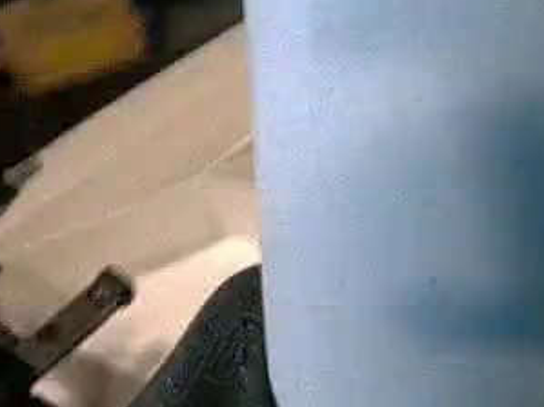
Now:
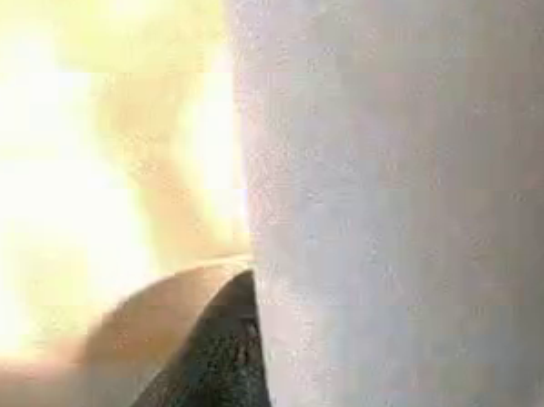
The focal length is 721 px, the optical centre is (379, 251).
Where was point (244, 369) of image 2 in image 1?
on the gripper
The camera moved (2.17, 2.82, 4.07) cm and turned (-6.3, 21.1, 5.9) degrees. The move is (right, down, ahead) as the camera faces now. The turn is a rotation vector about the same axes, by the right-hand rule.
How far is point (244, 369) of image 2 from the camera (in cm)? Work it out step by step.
Same point in image 1: it moves with the camera, so can't triangulate
Estimated depth: about 7.9 cm
